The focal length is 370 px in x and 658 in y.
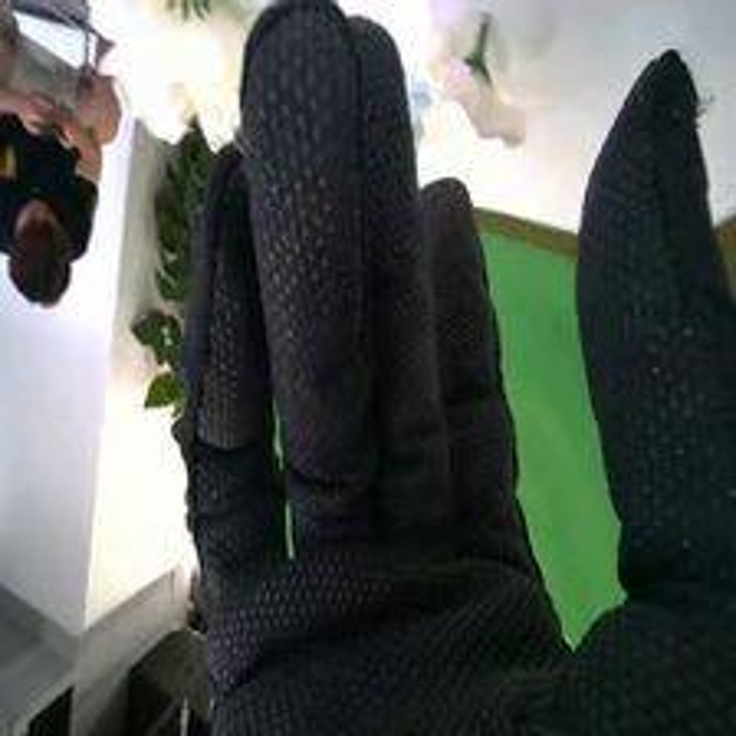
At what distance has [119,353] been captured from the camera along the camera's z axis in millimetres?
2644

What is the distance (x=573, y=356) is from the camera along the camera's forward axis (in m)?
1.055

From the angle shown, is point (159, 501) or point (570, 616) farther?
point (159, 501)

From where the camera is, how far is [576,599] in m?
1.050

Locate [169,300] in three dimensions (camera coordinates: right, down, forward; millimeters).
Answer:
(-1527, -277, 2786)

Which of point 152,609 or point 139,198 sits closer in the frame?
point 139,198

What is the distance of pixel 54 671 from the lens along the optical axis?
2629mm

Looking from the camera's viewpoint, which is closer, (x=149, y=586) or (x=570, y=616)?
(x=570, y=616)

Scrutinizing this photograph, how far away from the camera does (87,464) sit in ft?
8.650

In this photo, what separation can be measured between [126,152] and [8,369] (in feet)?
4.221

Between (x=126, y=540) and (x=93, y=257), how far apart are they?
1267 millimetres

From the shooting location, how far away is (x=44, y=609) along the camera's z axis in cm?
271.1

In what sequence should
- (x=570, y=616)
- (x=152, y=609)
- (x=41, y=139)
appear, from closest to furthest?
(x=570, y=616)
(x=41, y=139)
(x=152, y=609)

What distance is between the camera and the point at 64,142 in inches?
69.68

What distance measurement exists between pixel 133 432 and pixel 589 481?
3.043 m

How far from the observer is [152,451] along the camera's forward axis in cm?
303.5

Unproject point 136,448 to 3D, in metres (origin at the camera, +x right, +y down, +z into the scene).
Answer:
(-1.841, 0.364, 2.885)

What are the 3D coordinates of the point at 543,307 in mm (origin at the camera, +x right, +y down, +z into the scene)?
(497, -95, 1068)

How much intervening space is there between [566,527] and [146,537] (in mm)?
3277

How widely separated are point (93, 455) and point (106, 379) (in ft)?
1.070

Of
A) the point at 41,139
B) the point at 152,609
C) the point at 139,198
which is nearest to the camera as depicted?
the point at 41,139

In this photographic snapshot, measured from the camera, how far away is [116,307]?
101.72 inches

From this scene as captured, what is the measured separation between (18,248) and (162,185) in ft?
3.818
